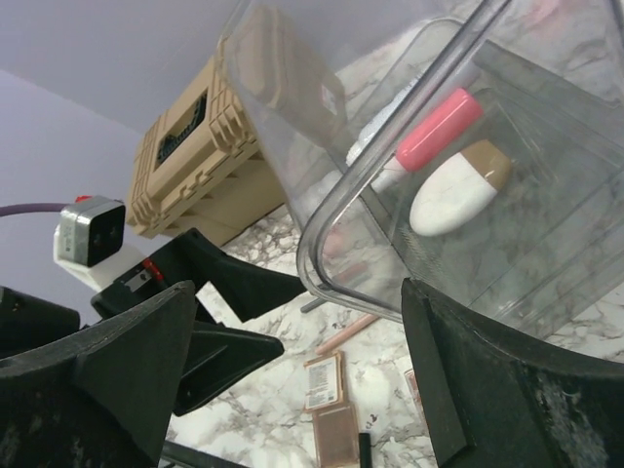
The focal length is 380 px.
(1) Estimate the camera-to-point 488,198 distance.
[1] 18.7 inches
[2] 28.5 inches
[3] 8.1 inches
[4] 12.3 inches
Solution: [4]
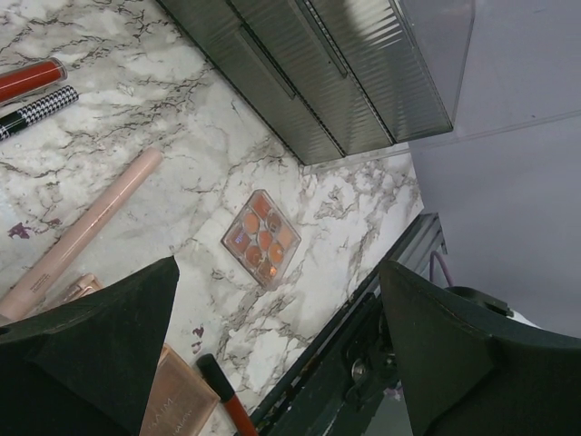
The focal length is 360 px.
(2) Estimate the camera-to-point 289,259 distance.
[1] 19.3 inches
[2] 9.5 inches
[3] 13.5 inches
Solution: [3]
